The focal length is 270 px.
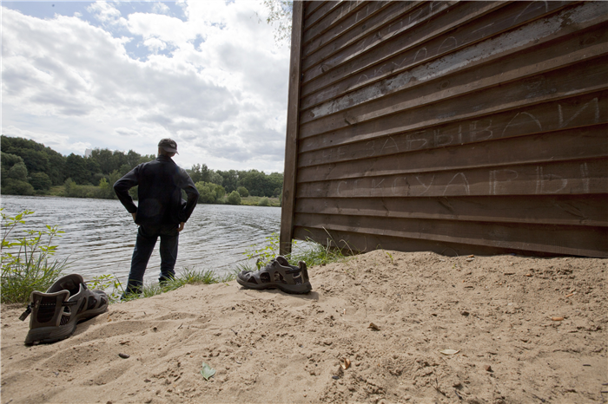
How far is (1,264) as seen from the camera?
8.71 feet

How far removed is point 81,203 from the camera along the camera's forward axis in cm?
2944

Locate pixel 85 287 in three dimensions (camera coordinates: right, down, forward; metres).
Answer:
(-1.52, 0.60, 1.88)

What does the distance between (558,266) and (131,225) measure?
1351cm

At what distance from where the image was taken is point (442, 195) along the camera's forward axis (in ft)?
7.97

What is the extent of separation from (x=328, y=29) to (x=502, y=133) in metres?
3.02

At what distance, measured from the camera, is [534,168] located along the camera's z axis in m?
1.89

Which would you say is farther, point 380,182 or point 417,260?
point 380,182

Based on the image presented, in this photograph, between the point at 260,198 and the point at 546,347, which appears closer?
the point at 546,347

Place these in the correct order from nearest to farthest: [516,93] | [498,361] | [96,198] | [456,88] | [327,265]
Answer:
1. [498,361]
2. [516,93]
3. [456,88]
4. [327,265]
5. [96,198]

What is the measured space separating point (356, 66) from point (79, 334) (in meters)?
3.72

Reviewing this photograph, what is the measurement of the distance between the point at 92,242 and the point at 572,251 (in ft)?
30.7

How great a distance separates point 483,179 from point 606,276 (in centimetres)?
93

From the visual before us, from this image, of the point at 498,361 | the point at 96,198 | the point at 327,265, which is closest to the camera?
the point at 498,361

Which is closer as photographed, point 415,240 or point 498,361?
point 498,361

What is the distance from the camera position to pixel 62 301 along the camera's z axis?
5.39 feet

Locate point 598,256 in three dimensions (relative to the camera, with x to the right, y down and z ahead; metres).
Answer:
(1.79, 0.33, 1.64)

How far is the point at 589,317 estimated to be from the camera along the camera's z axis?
4.29 ft

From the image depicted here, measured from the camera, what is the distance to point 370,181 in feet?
10.4

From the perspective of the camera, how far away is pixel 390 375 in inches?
44.3

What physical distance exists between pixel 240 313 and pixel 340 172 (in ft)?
7.58

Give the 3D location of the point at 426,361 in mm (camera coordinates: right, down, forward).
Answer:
(529, 691, 1170)

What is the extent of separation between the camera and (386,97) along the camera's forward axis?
301 cm
